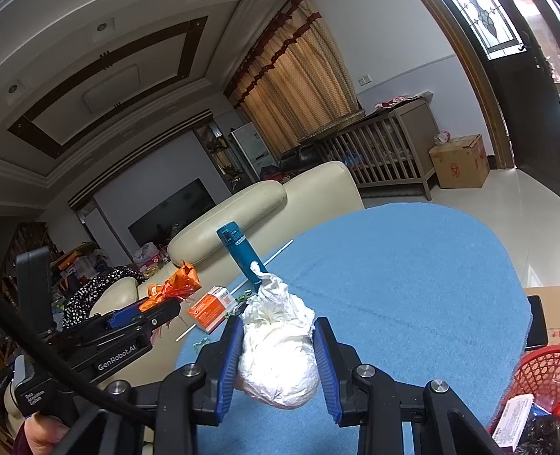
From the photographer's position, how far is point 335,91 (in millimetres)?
2778

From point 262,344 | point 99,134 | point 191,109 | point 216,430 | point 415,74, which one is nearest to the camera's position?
point 262,344

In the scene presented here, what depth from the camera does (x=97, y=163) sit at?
3.59 metres

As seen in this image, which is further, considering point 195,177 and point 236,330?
point 195,177

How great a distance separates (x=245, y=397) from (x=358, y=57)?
120.00 inches

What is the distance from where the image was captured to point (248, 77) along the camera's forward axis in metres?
3.76

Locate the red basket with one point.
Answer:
(549, 360)

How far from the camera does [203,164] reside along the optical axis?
14.995 feet

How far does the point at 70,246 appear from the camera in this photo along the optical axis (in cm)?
336.6

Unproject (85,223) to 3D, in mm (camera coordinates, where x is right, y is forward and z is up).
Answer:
(-3457, 3533, 183)

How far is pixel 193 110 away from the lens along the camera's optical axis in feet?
14.34

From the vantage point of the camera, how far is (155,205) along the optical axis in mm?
4144

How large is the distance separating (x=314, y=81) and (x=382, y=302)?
3227mm

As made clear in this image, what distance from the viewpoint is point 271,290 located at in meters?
0.12

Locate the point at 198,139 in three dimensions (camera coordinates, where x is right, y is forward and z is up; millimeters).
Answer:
(-1564, 4509, 1739)

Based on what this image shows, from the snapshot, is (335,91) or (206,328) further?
(335,91)

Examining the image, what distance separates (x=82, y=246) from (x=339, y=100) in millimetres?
3831

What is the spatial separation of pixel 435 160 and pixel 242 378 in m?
2.33

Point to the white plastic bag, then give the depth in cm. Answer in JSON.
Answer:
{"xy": [277, 358], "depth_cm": 9.4}
